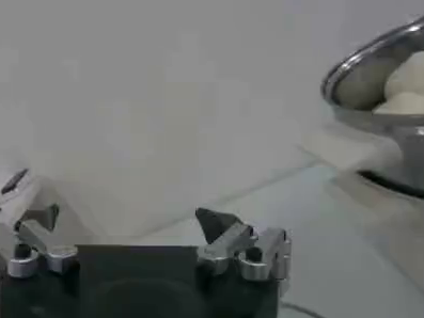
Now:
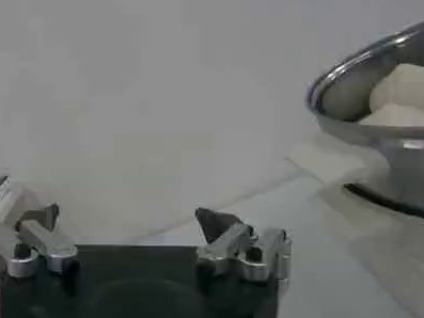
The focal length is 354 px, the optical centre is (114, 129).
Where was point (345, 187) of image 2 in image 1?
[360, 174]
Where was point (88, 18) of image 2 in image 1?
[103, 14]
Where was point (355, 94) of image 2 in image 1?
[370, 83]
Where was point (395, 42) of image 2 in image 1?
[409, 30]
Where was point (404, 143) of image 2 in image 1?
[418, 130]
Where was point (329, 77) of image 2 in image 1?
[343, 67]
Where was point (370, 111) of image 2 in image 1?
[384, 99]
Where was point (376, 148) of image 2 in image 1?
[389, 136]
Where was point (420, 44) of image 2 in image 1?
out of view
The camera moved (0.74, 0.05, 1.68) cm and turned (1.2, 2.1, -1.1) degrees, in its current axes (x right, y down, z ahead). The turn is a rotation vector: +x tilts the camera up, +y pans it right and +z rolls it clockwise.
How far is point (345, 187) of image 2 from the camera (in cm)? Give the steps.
In image 1: (360, 174)
Lens distortion: small
Without the rotation = (360, 174) rotated by (-1.2, -2.1, 1.1) degrees = (341, 185)
Shift in x = 341 - 345 = -4 px, too small to triangulate
Depth ≈ 32.9 cm
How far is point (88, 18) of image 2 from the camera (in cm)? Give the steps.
In image 1: (103, 14)
Lens distortion: small
Without the rotation = (103, 14) rotated by (-1.2, -2.1, 1.1) degrees = (92, 22)
Shift in x = 92 - 88 = 4 px, too small to triangulate
Depth ≈ 62.6 cm
